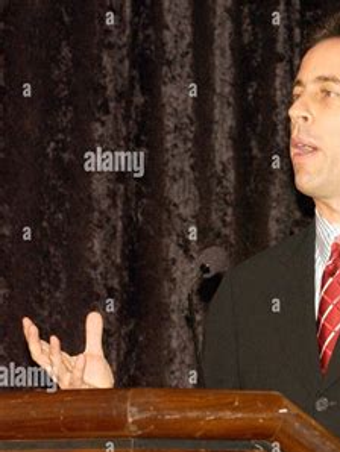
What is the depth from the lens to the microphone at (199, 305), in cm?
524.2
